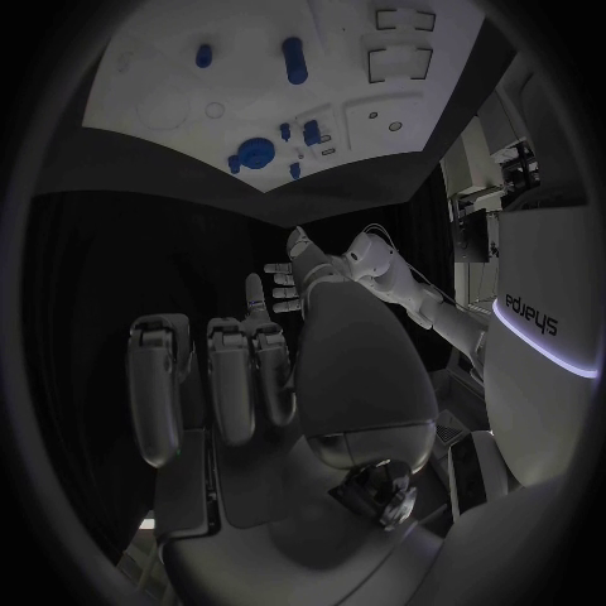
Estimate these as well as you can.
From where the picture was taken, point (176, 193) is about 283 mm away.
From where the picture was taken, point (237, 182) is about 325 mm away.
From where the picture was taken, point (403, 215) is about 1061 mm away.
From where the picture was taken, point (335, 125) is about 196 mm away.
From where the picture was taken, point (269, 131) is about 203 mm away.
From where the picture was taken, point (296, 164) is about 296 mm away.
